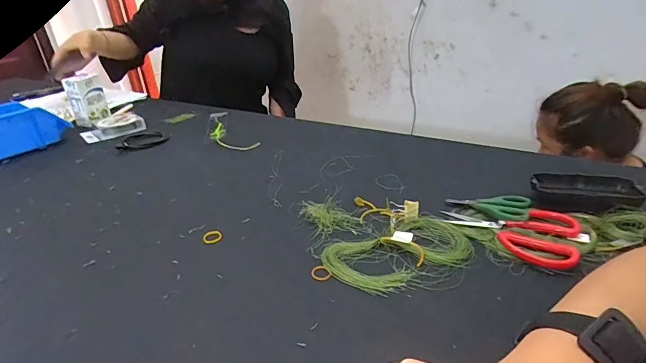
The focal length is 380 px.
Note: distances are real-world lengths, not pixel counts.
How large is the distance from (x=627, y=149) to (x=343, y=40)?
0.94 metres

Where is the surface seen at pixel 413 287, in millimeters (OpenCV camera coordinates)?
(86, 101, 361)

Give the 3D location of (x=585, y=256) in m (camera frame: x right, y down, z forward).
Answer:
(0.260, 0.074, 0.376)

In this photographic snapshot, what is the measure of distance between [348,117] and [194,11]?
0.67 meters

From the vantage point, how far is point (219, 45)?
1184 mm

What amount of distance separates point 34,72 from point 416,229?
4.180ft

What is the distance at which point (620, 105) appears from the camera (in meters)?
0.78

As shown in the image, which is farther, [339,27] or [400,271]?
[339,27]

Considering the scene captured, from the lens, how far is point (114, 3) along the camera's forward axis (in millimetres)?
2187

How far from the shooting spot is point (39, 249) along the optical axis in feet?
1.45

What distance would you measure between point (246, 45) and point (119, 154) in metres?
0.62

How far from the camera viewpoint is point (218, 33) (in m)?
1.16

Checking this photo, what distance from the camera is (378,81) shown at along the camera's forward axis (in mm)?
1369

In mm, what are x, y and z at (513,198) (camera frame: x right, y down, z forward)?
(230, 20, 459)

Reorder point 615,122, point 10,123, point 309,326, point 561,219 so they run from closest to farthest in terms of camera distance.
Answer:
point 309,326 → point 561,219 → point 10,123 → point 615,122

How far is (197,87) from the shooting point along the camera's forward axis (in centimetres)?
126.0

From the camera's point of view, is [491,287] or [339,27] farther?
[339,27]

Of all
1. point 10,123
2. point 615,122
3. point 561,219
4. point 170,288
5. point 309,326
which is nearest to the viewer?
point 309,326

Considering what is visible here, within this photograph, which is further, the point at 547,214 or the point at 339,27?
the point at 339,27

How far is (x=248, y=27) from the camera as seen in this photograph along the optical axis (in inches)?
45.01

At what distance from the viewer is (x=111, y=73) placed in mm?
1213

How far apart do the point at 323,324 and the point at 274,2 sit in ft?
3.40

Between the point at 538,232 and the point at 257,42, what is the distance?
3.260 feet
